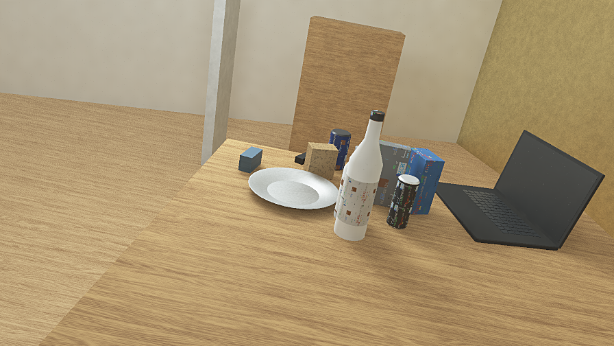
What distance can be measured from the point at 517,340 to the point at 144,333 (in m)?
0.646

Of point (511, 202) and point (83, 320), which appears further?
point (511, 202)

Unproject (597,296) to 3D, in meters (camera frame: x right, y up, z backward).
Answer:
(0.653, -0.277, -0.974)

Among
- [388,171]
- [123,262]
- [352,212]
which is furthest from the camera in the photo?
[388,171]

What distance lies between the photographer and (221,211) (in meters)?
1.032

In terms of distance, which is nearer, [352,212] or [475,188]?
[352,212]

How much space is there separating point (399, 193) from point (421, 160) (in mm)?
142

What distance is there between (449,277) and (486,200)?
0.505 m

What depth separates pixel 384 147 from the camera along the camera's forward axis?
114.8 cm

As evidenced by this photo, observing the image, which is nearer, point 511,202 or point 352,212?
point 352,212

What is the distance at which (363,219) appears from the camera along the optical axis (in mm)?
993

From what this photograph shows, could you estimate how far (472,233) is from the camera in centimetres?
112.6

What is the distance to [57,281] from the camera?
1.916 metres

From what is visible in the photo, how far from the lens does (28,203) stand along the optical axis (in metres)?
2.434

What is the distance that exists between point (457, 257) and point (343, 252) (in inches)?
11.18

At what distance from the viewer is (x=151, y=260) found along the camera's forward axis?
2.679 feet

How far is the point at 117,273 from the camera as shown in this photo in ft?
2.516

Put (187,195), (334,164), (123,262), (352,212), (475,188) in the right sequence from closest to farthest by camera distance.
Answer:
(123,262) < (352,212) < (187,195) < (334,164) < (475,188)

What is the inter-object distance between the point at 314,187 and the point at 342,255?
32.4 cm

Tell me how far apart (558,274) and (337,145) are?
0.685 meters

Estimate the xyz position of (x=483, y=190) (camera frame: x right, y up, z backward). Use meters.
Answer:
(0.582, -0.058, -1.428)

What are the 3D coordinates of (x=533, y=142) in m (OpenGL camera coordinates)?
(0.693, 0.093, -1.325)

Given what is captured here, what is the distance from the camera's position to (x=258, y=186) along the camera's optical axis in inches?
45.67
